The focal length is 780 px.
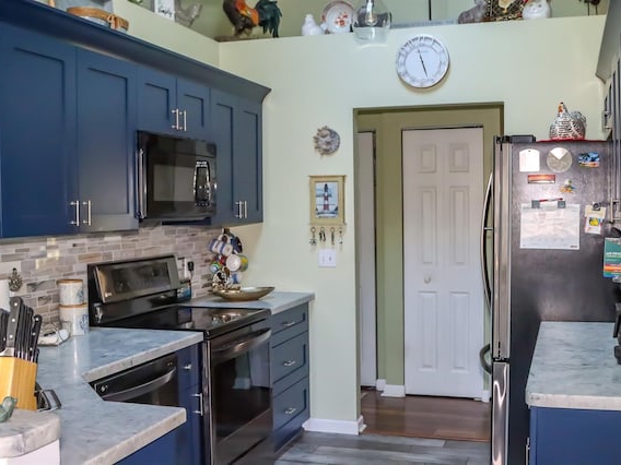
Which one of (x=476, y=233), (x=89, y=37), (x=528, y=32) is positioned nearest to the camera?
(x=89, y=37)

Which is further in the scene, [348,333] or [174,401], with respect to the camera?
[348,333]

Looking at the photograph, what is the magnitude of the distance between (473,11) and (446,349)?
2.37m

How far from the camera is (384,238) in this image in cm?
554

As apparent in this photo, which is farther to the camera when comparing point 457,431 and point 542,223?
point 457,431

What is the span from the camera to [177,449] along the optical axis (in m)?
3.07

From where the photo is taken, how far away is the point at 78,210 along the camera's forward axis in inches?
120

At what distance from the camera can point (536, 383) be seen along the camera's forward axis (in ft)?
7.43

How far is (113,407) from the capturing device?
1.96m

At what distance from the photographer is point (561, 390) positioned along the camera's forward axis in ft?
7.17

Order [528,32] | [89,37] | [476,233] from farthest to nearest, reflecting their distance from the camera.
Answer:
[476,233] > [528,32] > [89,37]

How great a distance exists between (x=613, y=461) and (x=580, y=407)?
0.18 meters

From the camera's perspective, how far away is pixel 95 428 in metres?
1.77

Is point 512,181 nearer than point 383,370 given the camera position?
Yes

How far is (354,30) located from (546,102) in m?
1.14

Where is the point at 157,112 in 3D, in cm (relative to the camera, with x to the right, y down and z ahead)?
(-70, -55, 359)

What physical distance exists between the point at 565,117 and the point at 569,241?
23.2 inches

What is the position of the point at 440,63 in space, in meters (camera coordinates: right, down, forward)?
(0.72, -0.94, 4.32)

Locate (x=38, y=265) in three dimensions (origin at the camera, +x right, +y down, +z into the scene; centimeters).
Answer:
(-113, 14, 324)

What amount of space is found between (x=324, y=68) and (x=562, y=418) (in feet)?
9.53

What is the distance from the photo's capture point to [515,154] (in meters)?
3.55

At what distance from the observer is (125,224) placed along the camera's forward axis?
3324 mm

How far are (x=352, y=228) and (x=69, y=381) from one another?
96.8 inches
